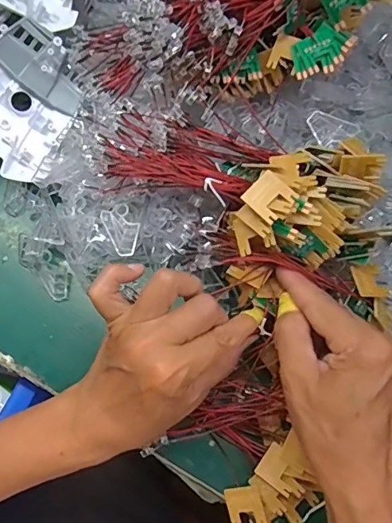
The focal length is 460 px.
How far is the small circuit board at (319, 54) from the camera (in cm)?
31.0
